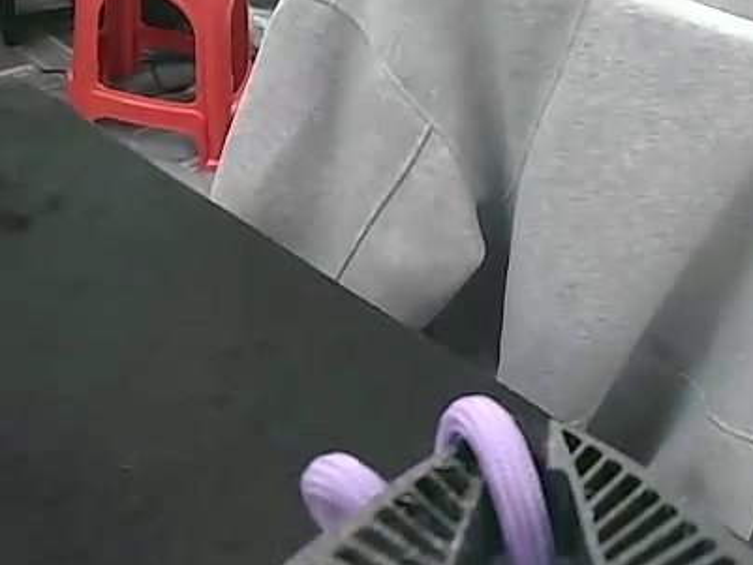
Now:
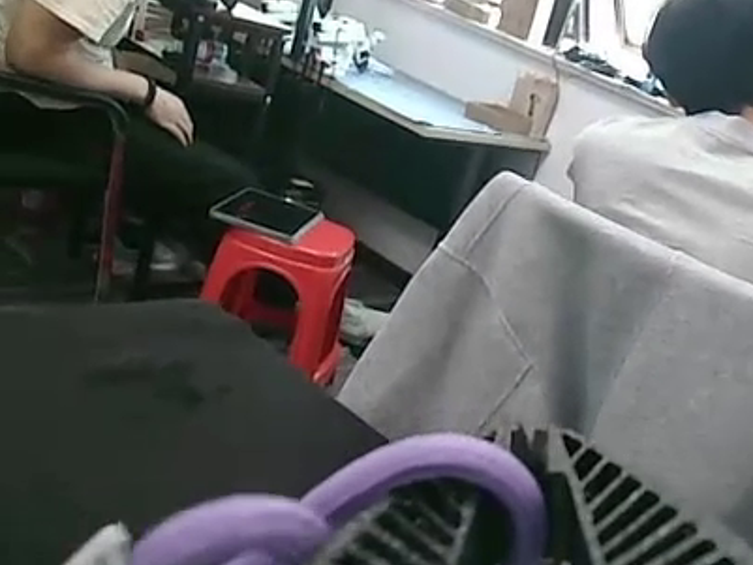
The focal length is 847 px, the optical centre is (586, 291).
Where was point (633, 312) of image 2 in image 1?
[548, 52]
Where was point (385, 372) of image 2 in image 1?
[261, 147]
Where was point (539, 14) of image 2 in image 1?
out of view
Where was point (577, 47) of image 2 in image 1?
out of view
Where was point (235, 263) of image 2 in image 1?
out of view
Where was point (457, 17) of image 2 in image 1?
out of view
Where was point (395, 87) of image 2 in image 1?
out of view
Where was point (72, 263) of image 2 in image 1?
out of view
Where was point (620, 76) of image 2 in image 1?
out of view
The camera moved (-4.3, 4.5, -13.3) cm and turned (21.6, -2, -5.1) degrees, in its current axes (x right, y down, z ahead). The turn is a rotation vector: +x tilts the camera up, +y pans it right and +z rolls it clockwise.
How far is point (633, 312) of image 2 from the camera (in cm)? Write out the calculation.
Match in image 1: (548, 52)
Lens distortion: small
With the camera's turn undone = (548, 52) rotated by (-21.6, 2, 5.1) degrees = (585, 376)
Shift in y = 376 - 312 = 64 px
Pixels from centre = 376 - 291 = 85 px
Depth = (focal length * move down - pixels from centre * move ahead) / shift = (847 * 4.5 - 85 * (-13.3)) / 64 = (3811.5 - (-1130.5)) / 64 = 4942 / 64 = 77.2 cm
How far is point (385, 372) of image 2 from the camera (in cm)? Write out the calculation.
Match in image 1: (261, 147)
Lens distortion: small
With the camera's turn undone = (261, 147) rotated by (-21.6, 2, 5.1) degrees = (294, 443)
Shift in x = 294 - 385 = -91 px
Pixels from centre = 294 - 586 = -292 px
Depth = (focal length * move right - pixels from centre * move ahead) / shift = (847 * (-4.3) - (-292) * (-13.3)) / (-91) = (-3642.1 - 3883.6) / (-91) = -7525.7 / (-91) = 82.7 cm
